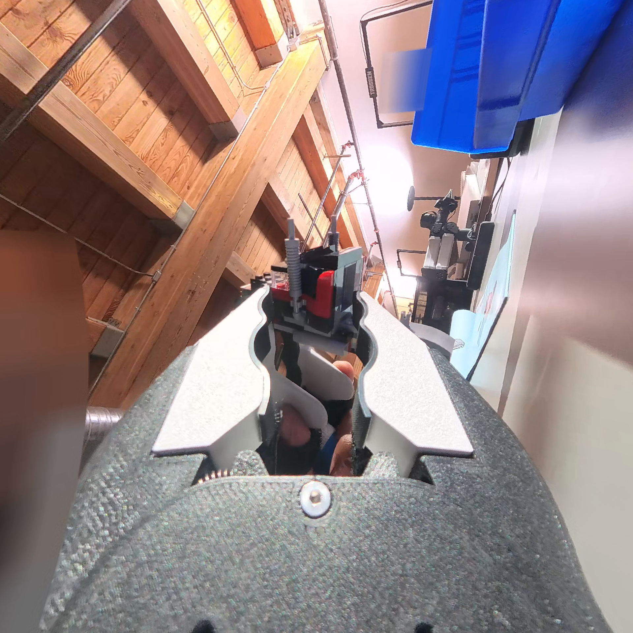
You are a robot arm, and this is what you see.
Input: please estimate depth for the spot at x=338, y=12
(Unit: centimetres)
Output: 291.9 centimetres
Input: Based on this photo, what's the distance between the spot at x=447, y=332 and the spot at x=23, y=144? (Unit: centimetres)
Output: 283.2 centimetres
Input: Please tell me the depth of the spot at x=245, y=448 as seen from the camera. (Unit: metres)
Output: 0.070 metres
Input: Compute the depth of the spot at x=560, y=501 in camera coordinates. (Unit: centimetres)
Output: 8.2 centimetres
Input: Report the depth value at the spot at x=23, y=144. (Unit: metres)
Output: 1.667 metres
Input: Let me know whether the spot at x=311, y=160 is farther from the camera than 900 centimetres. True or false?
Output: false
